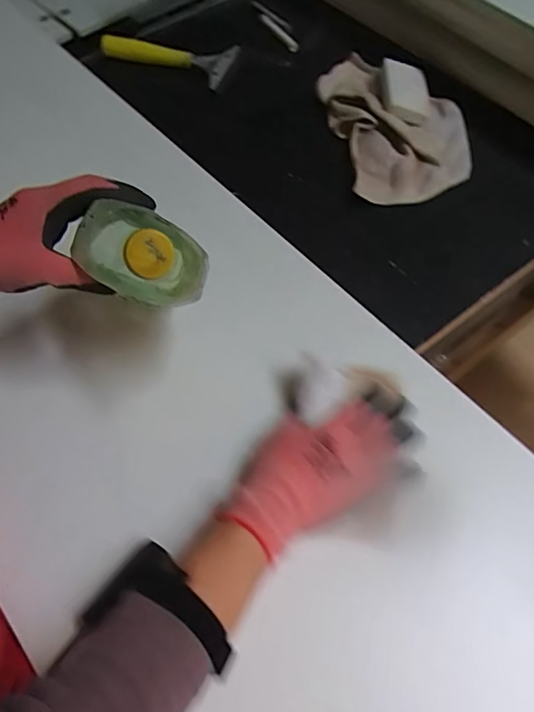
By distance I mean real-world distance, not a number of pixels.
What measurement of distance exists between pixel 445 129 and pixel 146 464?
592 mm

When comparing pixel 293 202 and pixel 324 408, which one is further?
pixel 293 202

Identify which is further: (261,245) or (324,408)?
(261,245)

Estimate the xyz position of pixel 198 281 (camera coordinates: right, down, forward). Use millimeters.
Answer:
(-52, -57, 374)

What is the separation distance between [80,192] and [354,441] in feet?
0.965

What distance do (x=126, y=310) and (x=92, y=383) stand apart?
8.6cm

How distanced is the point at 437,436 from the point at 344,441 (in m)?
0.094

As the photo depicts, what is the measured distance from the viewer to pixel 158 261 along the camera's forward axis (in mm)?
301

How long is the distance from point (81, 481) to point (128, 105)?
51.7cm

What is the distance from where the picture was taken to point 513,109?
697 millimetres

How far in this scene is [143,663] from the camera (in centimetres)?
27.4

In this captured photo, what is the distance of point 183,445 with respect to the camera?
1.587ft

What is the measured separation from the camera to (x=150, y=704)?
0.869 ft

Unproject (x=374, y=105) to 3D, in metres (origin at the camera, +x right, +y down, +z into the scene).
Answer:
(0.146, -0.340, 0.669)

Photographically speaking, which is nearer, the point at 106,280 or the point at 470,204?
the point at 106,280

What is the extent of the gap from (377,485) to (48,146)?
657 mm

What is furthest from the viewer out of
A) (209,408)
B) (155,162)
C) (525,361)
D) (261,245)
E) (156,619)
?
(525,361)

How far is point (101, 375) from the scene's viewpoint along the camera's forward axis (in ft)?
1.717

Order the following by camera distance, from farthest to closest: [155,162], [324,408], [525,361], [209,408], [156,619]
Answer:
[525,361] > [155,162] > [209,408] > [324,408] > [156,619]

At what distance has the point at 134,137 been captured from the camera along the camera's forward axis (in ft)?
2.217

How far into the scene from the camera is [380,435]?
17.43 inches

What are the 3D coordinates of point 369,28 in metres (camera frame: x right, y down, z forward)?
(0.167, -0.534, 0.802)

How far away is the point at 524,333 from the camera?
1.257 metres
